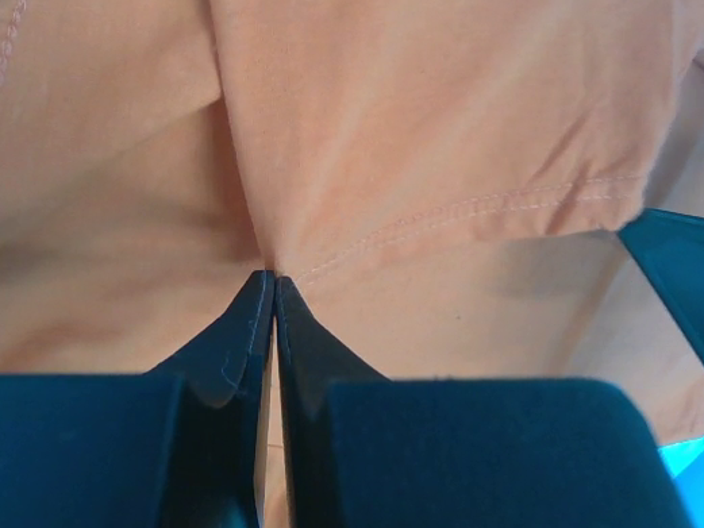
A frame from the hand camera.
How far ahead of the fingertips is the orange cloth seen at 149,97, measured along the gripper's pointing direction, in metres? 0.034
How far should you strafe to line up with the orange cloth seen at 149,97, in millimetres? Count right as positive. -33
